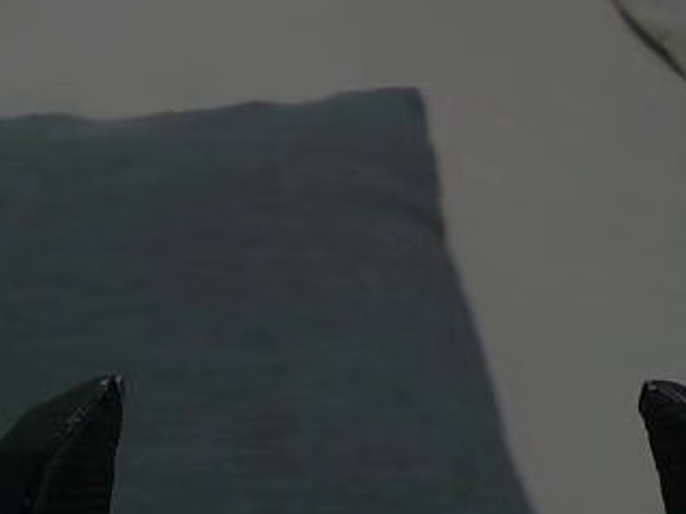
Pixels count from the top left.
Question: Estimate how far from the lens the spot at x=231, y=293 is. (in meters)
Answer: 0.310 meters.

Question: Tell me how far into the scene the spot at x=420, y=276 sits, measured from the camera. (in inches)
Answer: 13.5 inches.

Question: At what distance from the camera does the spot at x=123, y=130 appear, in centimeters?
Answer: 36.8 centimeters.

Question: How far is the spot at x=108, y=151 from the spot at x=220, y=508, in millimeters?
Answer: 164 millimeters.

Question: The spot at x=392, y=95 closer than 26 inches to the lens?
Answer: Yes.

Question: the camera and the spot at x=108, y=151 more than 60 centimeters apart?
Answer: No.

